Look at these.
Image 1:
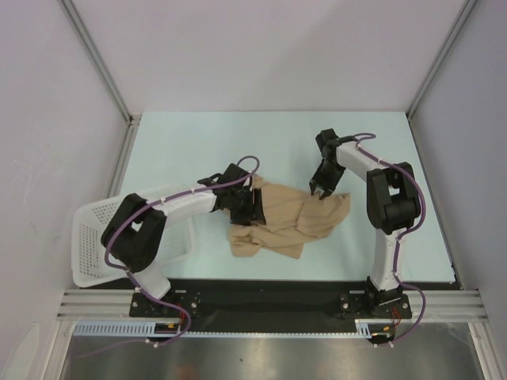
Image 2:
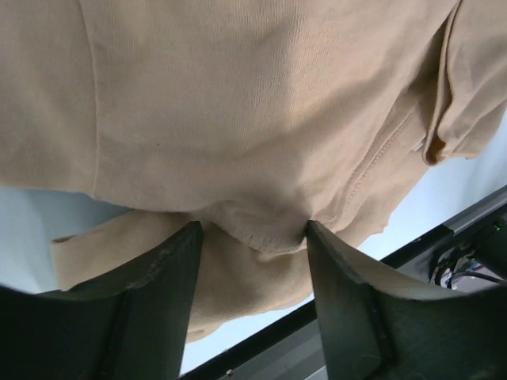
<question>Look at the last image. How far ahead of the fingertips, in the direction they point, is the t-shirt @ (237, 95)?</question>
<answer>1.1 cm from the fingertips.</answer>
